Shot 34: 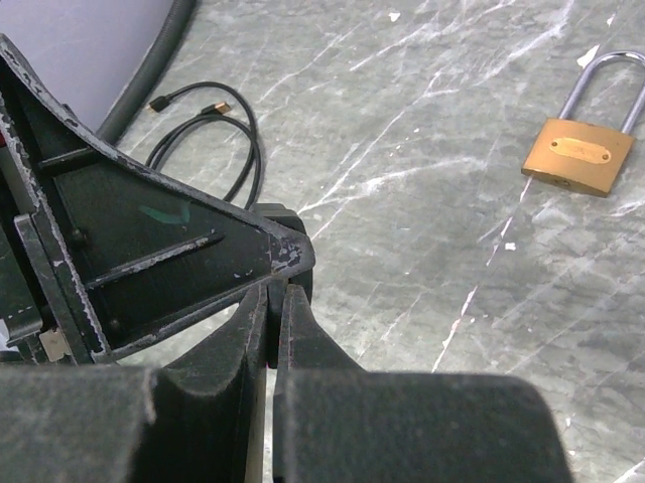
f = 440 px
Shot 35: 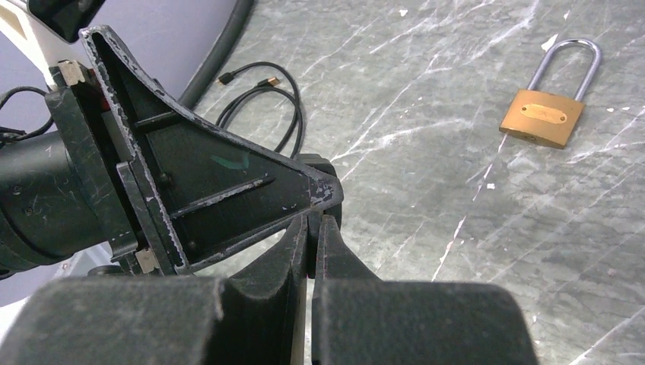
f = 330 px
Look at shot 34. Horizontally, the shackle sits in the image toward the right.
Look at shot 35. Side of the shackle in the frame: right.
